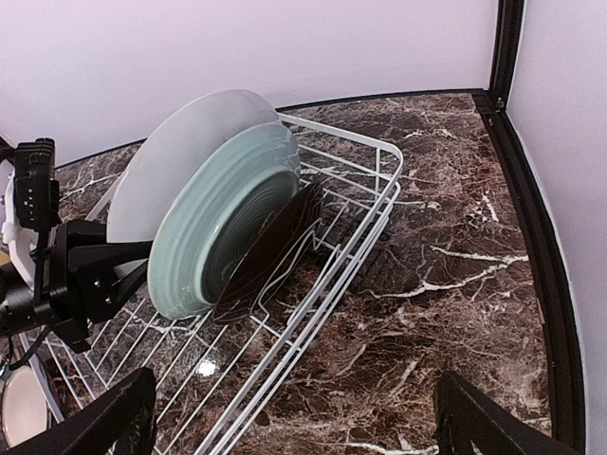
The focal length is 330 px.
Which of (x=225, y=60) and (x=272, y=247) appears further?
(x=225, y=60)

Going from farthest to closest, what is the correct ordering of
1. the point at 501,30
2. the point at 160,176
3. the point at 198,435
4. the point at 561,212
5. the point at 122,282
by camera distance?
the point at 501,30, the point at 561,212, the point at 198,435, the point at 122,282, the point at 160,176

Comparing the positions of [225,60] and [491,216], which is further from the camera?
[225,60]

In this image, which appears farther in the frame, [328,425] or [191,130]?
[328,425]

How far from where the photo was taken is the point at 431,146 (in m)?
0.410

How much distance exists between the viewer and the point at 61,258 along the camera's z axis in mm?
182

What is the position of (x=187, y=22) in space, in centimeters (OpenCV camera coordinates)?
(-16.9, -32.4, 42.3)

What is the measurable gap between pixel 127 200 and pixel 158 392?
25.7 cm

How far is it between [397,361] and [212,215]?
0.221m

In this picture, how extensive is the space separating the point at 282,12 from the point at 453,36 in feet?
0.871

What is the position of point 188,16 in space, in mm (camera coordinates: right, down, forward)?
(-165, -329, 413)

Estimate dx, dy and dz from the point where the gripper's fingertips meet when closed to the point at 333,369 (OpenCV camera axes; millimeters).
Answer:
(38, 88, 208)

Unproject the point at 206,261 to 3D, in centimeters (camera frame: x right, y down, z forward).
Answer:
(-6.3, 2.3, 22.4)

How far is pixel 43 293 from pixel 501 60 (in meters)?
0.623

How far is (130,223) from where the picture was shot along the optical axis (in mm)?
204

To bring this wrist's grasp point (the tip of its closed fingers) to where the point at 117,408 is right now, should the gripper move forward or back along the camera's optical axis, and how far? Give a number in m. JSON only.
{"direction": "back", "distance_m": 0.025}

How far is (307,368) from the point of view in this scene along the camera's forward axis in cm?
30.9

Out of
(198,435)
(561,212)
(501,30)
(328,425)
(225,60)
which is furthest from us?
(225,60)

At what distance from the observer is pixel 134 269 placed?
0.231m

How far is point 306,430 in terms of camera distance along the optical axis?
275mm

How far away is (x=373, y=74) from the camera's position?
0.487 m

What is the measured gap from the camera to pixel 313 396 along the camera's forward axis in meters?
0.292

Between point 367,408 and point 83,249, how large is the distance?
27.7 centimetres

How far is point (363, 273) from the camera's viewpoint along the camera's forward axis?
0.347 meters

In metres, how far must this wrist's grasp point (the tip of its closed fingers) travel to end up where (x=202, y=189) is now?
0.146

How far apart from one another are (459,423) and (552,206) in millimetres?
415

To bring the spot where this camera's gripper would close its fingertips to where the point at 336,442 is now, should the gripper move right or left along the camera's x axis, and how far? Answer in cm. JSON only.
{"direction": "right", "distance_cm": 3.9}
